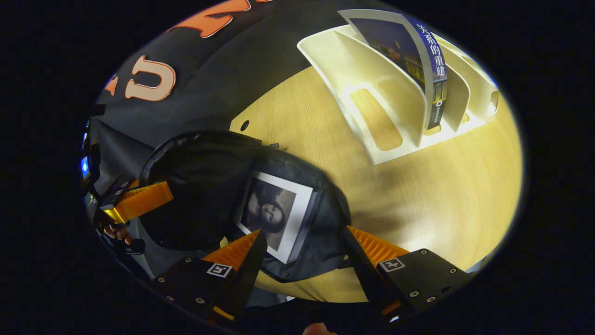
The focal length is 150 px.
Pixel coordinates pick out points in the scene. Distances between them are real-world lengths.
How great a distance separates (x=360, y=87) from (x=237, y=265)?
1.270 feet

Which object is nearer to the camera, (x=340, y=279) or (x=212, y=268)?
(x=212, y=268)

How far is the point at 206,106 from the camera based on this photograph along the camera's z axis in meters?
0.506

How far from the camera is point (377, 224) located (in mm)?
192

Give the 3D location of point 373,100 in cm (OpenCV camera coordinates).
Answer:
(15.2, -16.5, 24.5)

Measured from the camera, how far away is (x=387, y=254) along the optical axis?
0.077 meters

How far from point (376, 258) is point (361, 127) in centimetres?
24.2

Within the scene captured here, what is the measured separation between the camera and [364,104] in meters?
0.253

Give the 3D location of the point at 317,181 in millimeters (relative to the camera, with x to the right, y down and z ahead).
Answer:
(29, 17, 233)

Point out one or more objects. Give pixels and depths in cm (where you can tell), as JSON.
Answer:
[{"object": "schoolbag", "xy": [200, 181]}, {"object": "cream bookshelf", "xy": [386, 116], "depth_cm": 22.6}, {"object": "dark photo cover", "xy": [274, 216], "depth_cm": 24.8}]

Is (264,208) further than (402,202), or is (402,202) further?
(264,208)

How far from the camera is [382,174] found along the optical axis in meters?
0.208

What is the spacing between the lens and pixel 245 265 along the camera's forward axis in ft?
0.254

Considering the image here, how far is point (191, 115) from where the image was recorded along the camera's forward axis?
20.65 inches

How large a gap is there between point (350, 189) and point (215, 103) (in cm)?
63.2

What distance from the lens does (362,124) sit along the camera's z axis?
24.7 centimetres

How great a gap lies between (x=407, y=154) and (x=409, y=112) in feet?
0.317
